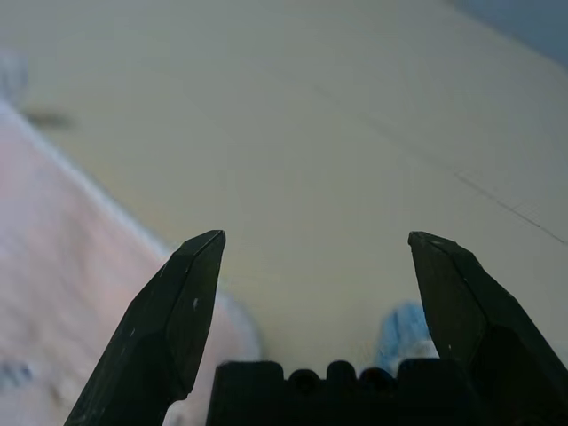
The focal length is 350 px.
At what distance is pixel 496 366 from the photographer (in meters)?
0.077

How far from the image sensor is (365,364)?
0.205 meters

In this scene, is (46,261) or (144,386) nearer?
(144,386)

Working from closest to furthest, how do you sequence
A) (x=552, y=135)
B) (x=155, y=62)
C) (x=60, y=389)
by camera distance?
1. (x=60, y=389)
2. (x=155, y=62)
3. (x=552, y=135)

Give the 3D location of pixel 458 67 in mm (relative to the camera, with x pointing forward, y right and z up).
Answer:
(554, 285, 235)

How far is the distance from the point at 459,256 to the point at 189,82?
28.2cm

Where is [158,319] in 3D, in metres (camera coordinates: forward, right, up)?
(0.079, -0.027, -0.023)

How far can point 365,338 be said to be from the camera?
0.709 feet

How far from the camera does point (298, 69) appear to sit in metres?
0.388

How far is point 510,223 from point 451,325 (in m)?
0.310

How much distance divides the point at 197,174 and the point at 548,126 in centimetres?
54.9

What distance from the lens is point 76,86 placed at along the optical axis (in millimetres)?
264

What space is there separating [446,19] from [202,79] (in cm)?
59.7

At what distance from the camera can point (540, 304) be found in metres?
0.287

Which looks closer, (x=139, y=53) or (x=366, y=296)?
(x=366, y=296)

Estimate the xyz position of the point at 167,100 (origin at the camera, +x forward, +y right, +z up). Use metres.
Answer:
(0.287, -0.093, 0.094)

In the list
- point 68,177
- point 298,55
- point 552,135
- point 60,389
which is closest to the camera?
point 60,389

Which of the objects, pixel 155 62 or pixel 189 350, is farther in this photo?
pixel 155 62

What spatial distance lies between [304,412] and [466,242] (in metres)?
0.290

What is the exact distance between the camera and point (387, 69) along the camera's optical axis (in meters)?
0.463

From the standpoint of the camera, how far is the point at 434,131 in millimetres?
403

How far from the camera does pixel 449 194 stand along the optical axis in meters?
0.338
